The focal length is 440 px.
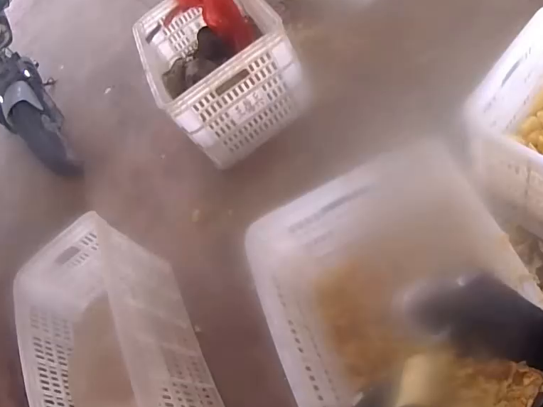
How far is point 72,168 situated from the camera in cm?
152.2

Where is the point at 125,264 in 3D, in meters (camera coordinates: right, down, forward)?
(-0.317, 0.132, 0.897)

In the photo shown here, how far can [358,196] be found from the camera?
2.397 feet

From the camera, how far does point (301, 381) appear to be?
0.593 m

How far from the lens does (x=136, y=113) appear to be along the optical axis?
57.80 inches

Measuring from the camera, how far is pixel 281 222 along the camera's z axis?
2.390 ft

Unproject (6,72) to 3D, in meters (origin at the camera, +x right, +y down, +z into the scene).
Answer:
(-0.986, -0.410, 1.311)

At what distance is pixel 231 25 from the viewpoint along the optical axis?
4.127ft

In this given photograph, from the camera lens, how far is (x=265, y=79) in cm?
102.7

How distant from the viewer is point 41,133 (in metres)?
1.381

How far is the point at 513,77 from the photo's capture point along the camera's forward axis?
2.329 ft

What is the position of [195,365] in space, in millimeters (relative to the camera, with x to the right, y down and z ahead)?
(-186, 358, 929)
